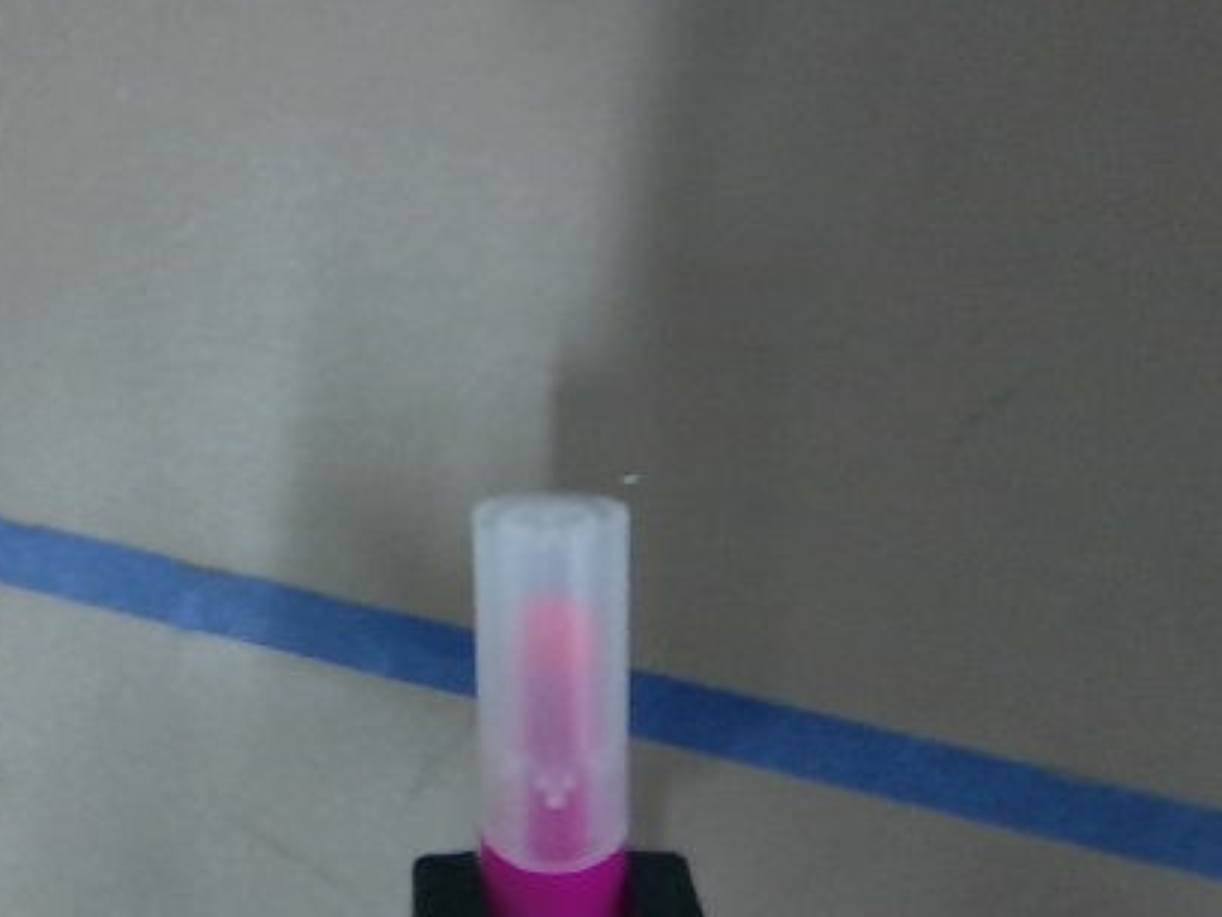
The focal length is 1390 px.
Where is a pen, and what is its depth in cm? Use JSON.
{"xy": [548, 551], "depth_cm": 14.4}
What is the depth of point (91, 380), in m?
0.198
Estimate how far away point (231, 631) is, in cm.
20.2
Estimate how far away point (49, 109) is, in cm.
19.2
